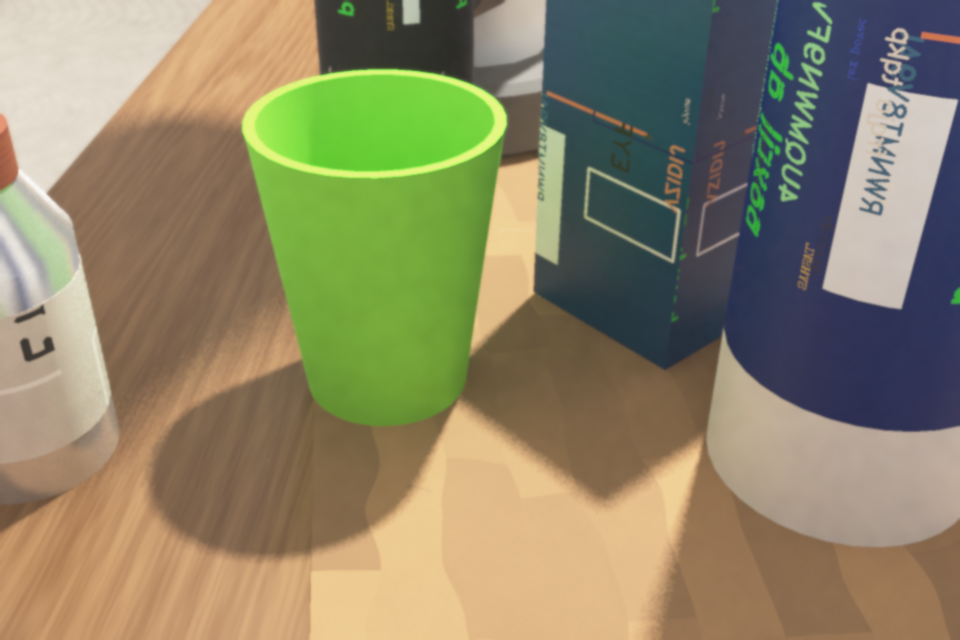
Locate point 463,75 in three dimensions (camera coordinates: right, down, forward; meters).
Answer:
(-0.006, -0.091, 0.406)

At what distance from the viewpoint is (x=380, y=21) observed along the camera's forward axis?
37.9cm

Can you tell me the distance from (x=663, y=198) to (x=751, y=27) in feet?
0.18

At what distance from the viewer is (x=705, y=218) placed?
330mm

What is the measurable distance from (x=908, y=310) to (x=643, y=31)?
112mm

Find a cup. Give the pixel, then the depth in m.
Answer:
(379, 233), 0.283 m

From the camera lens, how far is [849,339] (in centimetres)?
25.8

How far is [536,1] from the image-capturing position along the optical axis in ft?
1.58

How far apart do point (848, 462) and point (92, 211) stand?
0.31 m

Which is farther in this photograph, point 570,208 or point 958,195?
point 570,208

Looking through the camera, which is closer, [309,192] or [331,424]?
[309,192]

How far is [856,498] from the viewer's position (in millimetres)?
282

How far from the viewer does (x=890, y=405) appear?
26.4 centimetres

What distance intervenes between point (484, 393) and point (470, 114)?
0.09 m

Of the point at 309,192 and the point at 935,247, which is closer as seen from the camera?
the point at 935,247

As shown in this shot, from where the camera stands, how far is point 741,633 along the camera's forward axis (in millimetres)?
266

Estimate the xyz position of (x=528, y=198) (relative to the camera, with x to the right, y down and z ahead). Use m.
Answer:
(0.020, -0.051, 0.454)

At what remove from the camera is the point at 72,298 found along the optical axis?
287 millimetres
